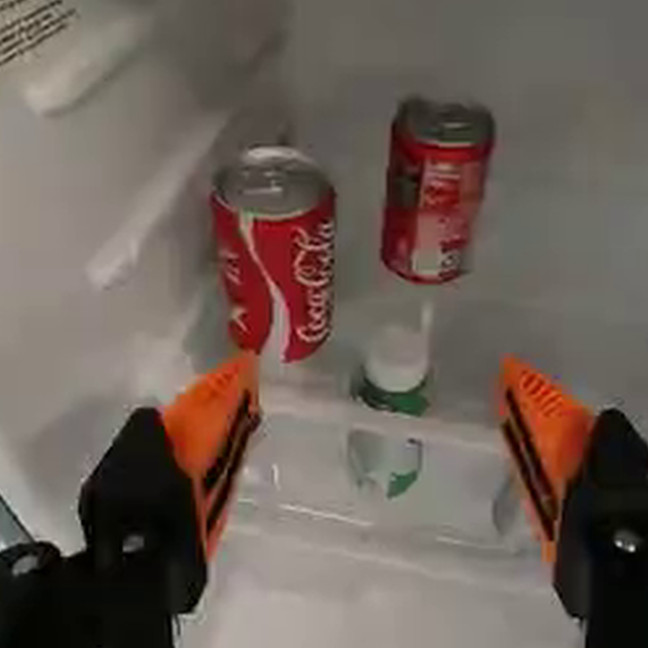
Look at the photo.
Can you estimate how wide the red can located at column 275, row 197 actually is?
55 millimetres
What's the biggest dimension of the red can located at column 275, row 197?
110 millimetres
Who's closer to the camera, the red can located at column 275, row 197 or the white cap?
The red can
